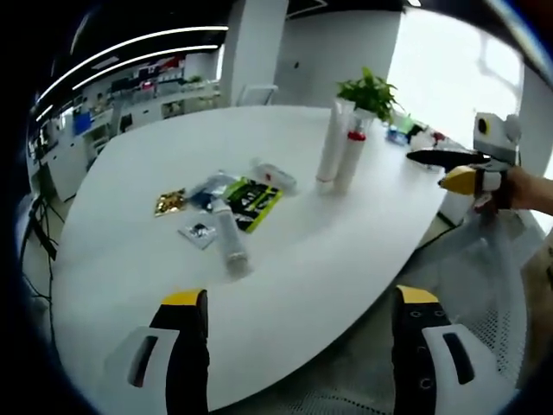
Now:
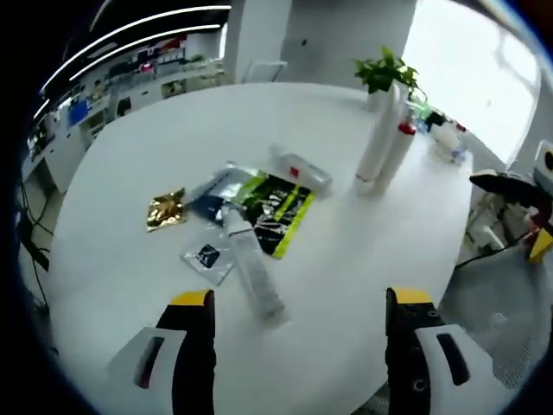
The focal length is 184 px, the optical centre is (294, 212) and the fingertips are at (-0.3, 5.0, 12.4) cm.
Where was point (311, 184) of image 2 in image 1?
[280, 185]
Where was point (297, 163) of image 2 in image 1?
[270, 170]
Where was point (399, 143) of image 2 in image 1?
[351, 149]
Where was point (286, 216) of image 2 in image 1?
[258, 207]
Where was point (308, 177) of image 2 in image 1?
[278, 180]
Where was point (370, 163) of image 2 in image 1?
[325, 166]
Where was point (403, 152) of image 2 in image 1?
[357, 156]
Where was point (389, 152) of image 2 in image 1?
[342, 157]
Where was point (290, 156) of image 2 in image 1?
[265, 165]
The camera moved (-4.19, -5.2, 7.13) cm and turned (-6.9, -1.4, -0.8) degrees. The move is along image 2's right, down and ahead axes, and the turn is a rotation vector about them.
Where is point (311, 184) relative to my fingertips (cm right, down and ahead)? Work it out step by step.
Match in image 1: (280, 185)
Lens distortion: small
Without the rotation = (280, 185) rotated by (6.9, 1.4, 0.8) degrees = (285, 162)
Parallax in x = 285 - 311 = -26 px
Pixels from centre = 285 - 294 = -9 px
Depth = (focal length * move right - pixels from centre * move ahead) / parallax = (184 * (-4.19) - (-9) * 7.13) / (-26) = (-770.96 - (-64.17)) / (-26) = -706.79 / (-26) = 27.2 cm
Right of the camera = (x - centre x) * depth / focal length = (311 - 294) * 27.2 / 184 = 2.5 cm
Down from the camera = (y - centre y) * depth / focal length = (184 - 212) * 27.2 / 184 = -4.1 cm
From the fingertips = (right, down, depth) - fingertips = (2.5, -4.1, 27.2) - (-0.3, 5.0, 12.4) = (2.8, -9.1, 14.8) cm
If I closed now, would that point be between the fingertips? no
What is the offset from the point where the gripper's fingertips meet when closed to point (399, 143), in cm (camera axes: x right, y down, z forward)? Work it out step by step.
Match in image 1: (351, 149)
Lens distortion: too large to triangulate
Depth by eye ~ 22.6 cm
Right of the camera ~ 15.6 cm
Down from the camera ~ -10.2 cm
From the fingertips = (right, down, depth) - fingertips = (15.6, -10.2, 22.6) - (-0.3, 5.0, 12.4) = (15.9, -15.2, 10.2) cm
If I closed now, would that point be between the fingertips? no
